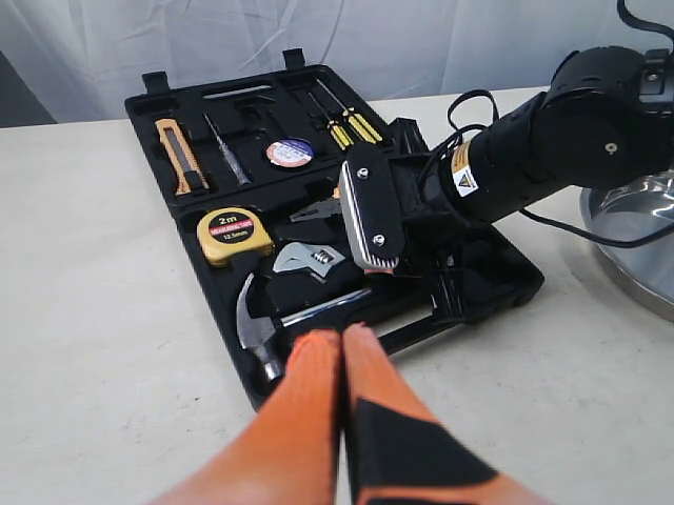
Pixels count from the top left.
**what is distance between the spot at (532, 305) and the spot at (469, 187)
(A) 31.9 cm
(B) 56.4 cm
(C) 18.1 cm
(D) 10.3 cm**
C

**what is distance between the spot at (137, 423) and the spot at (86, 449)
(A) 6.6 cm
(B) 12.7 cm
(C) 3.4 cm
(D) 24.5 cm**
C

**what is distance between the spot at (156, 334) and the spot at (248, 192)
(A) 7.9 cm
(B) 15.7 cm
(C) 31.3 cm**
B

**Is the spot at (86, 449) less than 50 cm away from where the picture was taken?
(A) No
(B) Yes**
B

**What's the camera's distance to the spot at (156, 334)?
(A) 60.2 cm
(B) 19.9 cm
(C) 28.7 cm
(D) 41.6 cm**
D

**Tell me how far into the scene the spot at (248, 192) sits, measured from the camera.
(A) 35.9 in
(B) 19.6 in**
B

